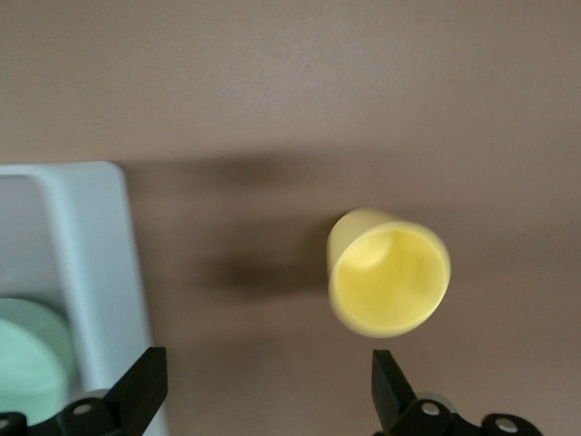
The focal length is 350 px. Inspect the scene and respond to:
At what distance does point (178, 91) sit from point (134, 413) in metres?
0.213

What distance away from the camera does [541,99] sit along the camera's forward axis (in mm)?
273

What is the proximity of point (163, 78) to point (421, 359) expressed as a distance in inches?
13.34

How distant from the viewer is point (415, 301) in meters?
0.252

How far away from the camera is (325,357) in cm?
33.9

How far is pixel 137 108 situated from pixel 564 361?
0.465 m

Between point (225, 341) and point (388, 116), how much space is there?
0.242m

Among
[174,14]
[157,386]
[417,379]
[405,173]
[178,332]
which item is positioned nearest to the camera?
[157,386]

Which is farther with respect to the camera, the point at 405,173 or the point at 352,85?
the point at 405,173

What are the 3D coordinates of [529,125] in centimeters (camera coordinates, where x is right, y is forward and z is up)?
(19.0, 28.0, 7.7)

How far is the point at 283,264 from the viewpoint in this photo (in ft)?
1.003

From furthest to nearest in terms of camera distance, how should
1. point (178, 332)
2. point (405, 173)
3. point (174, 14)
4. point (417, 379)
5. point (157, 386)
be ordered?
1. point (417, 379)
2. point (178, 332)
3. point (405, 173)
4. point (174, 14)
5. point (157, 386)

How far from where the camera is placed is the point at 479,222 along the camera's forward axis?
0.304 m

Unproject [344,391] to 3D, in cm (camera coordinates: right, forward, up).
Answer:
(5.2, 35.4, -17.1)

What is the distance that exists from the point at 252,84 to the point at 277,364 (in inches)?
9.93

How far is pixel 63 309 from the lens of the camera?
12.18 inches

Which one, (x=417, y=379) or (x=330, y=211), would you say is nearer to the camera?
(x=330, y=211)

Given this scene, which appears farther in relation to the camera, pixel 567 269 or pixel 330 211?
pixel 567 269

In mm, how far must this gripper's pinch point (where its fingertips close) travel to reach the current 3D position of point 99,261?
129

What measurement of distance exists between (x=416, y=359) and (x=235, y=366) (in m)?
0.177

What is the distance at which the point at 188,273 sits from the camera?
30.2cm

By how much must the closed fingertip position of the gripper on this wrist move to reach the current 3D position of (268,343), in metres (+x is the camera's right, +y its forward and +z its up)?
(-0.013, 0.166, -0.052)

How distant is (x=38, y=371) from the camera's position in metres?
0.296

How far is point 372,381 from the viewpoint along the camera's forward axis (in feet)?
0.493

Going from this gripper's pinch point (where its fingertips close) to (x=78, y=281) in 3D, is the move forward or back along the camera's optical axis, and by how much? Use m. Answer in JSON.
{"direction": "forward", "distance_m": 0.029}

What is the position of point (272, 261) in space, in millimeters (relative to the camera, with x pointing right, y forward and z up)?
(-18, 304, -34)

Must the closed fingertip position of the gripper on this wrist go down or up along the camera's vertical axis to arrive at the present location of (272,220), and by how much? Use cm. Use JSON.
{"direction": "up", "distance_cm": 6.4}
